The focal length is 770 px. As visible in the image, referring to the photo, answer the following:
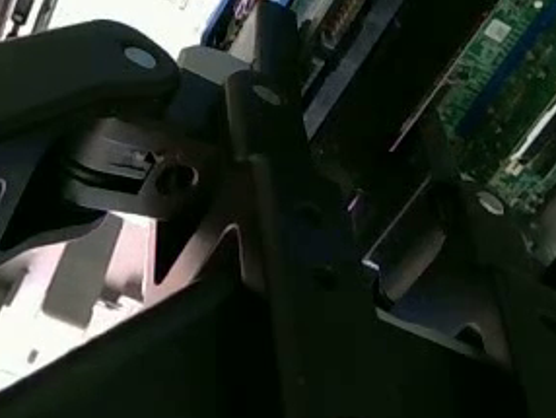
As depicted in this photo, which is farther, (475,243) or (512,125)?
(512,125)

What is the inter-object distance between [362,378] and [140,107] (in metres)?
0.051

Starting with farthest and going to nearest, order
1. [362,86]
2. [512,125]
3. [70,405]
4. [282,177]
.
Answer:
[512,125]
[362,86]
[282,177]
[70,405]

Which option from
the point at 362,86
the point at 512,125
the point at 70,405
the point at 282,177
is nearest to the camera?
the point at 70,405

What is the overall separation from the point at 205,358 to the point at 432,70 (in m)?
0.073

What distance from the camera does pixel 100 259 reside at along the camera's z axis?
1.597 ft

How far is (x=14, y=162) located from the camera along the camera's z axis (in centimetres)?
9.0

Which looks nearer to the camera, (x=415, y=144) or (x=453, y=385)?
(x=453, y=385)

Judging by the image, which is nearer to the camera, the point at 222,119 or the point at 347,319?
the point at 347,319

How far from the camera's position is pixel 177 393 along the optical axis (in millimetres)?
73

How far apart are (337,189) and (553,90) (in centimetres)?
34.5

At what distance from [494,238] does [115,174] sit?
0.185 feet

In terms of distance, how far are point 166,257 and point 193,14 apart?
0.216 m

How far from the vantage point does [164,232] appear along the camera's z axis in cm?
11.4

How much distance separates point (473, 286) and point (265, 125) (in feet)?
0.117

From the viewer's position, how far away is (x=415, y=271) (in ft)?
0.409

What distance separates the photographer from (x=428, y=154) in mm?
132

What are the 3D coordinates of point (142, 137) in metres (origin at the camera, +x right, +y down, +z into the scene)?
(-0.019, -0.010, 0.109)

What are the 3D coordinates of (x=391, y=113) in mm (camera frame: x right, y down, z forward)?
(20, -17, 134)

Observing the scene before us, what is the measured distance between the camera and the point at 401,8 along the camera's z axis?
0.124 meters

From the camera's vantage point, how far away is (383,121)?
134 mm

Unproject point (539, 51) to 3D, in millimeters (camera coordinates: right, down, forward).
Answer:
(150, -91, 435)

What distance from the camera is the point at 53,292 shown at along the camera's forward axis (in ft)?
1.450
